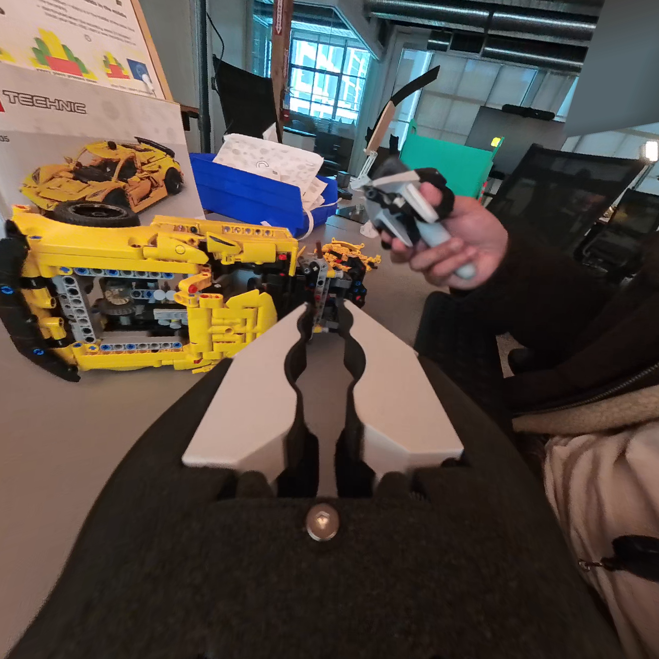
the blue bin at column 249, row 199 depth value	0.57 m
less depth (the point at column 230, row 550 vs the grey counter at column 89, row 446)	the point at column 230, row 550
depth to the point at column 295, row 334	0.11 m
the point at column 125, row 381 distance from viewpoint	0.23 m
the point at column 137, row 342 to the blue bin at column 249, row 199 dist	0.45 m
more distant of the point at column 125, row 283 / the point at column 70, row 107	the point at column 70, row 107
